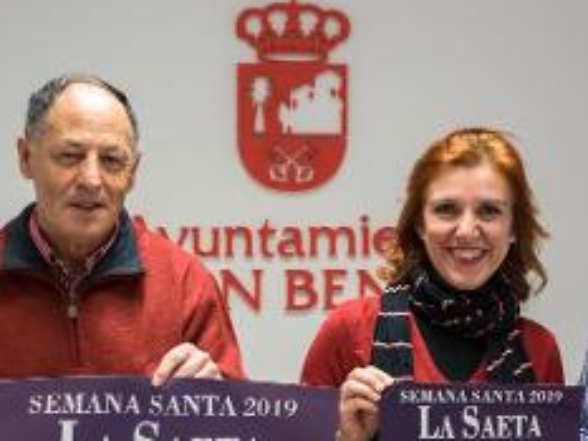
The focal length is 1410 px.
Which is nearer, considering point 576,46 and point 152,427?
point 152,427

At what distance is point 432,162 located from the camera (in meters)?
2.30

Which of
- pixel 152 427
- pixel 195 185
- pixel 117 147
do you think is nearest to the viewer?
pixel 152 427

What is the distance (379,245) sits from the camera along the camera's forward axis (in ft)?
14.5

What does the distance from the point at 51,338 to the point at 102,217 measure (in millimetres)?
208

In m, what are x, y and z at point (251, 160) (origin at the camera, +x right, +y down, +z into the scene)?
(-0.13, -0.19, 4.39)

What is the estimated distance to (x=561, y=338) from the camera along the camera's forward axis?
4.47 m

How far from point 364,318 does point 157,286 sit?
0.34 m

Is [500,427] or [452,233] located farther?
[452,233]

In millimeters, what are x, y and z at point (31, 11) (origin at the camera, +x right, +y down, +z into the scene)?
(-802, -637, 4369)

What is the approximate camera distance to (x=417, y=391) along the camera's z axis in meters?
1.89

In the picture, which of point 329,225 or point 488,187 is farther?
point 329,225

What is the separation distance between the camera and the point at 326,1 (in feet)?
14.5

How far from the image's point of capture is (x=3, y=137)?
4360mm

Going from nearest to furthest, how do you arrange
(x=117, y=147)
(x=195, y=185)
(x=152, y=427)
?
(x=152, y=427) < (x=117, y=147) < (x=195, y=185)

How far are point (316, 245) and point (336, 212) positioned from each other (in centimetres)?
12

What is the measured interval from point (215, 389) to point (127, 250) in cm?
53

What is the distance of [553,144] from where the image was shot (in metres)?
4.44

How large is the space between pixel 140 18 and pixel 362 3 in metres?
0.69

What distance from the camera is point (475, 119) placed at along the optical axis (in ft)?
14.7

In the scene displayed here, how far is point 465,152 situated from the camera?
227 centimetres

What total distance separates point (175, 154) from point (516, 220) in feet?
7.30

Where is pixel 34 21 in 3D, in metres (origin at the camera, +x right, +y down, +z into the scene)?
(-0.80, -0.61, 4.37)
